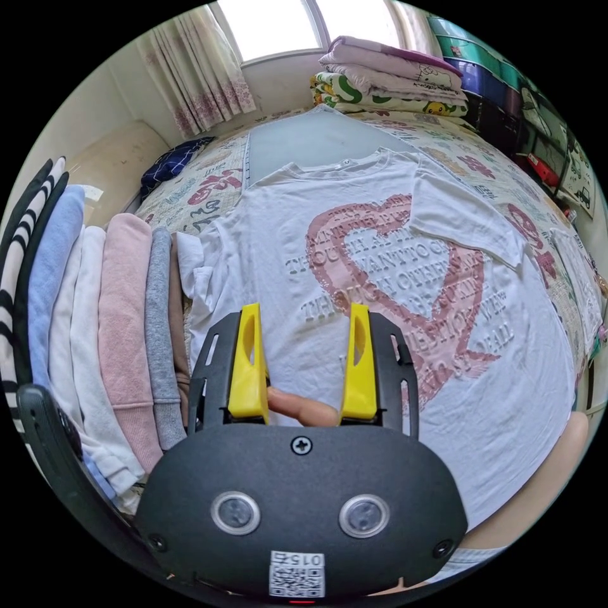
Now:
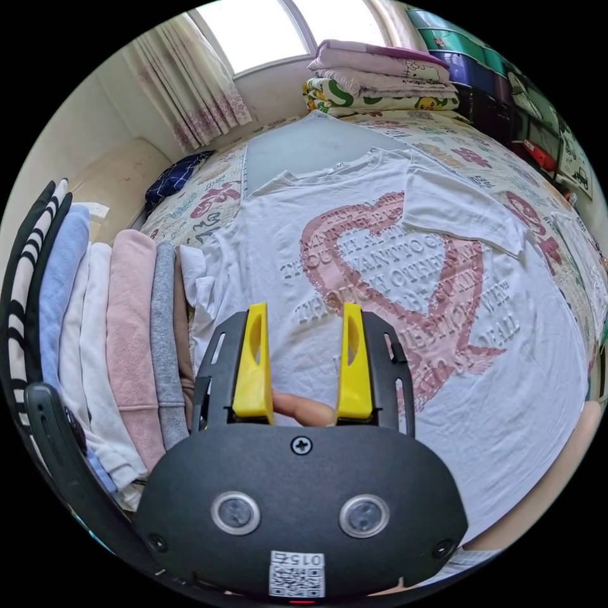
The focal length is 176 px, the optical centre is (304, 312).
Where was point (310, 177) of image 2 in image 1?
[317, 171]
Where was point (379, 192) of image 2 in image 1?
[386, 193]
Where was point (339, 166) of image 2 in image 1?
[346, 163]
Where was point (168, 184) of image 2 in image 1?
[166, 169]
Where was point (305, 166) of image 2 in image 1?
[311, 160]
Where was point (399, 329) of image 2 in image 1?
[405, 331]
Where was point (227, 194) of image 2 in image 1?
[227, 182]
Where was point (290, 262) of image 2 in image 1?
[295, 257]
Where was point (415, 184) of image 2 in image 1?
[422, 189]
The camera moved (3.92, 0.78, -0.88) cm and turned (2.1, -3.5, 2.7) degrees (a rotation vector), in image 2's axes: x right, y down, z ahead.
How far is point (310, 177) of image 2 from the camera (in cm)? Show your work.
Match in image 1: (317, 171)
Lens distortion: too large to triangulate
Depth ~ 66.5 cm
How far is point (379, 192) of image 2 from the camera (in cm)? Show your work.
Match in image 1: (386, 193)
Lens distortion: too large to triangulate
Depth ~ 52.1 cm
